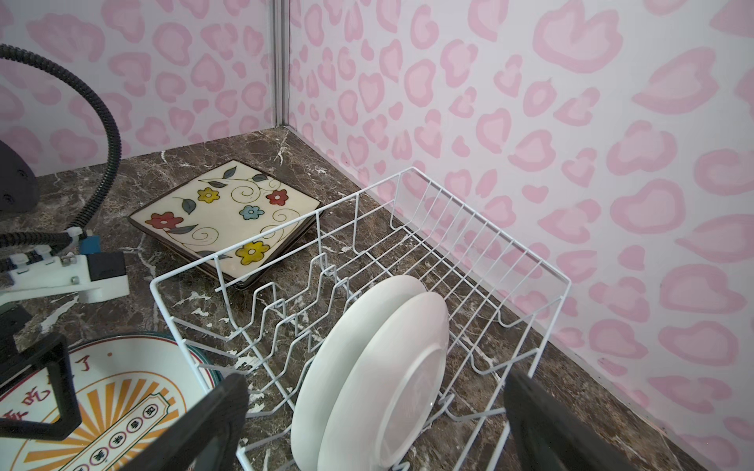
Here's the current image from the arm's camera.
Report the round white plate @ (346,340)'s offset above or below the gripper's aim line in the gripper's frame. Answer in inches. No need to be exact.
down: 3
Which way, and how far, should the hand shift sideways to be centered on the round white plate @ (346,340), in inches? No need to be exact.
left: 1
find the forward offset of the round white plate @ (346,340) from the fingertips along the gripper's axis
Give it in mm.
90
